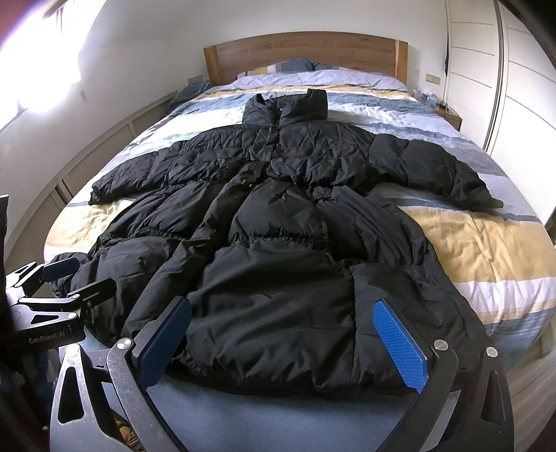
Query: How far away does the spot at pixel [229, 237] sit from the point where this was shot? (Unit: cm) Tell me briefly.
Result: 28.4 cm from the camera.
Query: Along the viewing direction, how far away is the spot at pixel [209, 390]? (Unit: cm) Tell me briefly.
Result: Approximately 16.7 cm.
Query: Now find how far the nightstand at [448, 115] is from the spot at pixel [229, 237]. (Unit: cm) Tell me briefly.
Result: About 206.4 cm, straight-line.
